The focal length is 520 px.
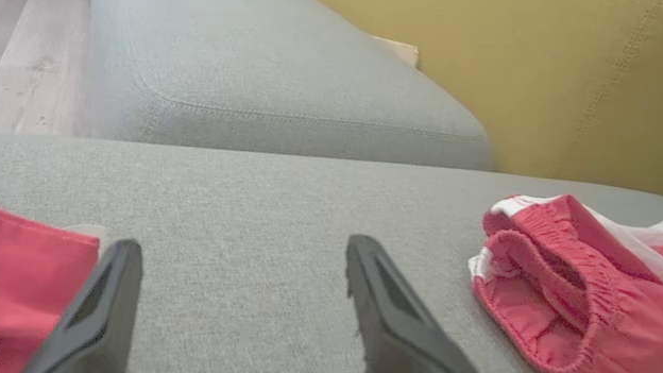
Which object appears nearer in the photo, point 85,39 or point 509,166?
point 509,166

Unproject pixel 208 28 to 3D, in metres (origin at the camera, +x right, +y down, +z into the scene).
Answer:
(-0.187, -0.243, 0.785)

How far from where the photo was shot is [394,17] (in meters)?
1.195

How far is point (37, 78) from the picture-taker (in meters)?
1.285

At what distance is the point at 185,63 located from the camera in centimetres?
66.0

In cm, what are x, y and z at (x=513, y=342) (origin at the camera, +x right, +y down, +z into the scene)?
(9.9, 8.6, 30.2)

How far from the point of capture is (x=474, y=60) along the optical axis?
3.157 ft

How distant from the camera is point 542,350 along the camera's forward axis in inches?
11.49

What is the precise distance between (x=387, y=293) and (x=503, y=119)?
850mm

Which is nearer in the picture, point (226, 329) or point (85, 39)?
point (226, 329)

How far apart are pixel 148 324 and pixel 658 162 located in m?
0.864

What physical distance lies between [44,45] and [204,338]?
1611 mm

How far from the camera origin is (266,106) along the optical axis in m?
0.652

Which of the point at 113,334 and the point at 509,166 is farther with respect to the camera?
the point at 509,166

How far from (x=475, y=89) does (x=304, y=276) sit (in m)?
0.738

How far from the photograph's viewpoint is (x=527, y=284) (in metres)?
0.322

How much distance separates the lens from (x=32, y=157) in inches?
13.26

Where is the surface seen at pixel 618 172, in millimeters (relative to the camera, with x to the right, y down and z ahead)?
(426, -19, 855)

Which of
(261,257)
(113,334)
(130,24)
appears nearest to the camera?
(113,334)

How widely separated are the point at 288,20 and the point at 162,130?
1.423 feet

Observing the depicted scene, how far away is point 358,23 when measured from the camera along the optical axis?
1342 mm

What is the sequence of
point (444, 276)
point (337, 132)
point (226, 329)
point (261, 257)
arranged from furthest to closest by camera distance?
point (337, 132), point (444, 276), point (261, 257), point (226, 329)

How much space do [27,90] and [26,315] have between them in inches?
50.60
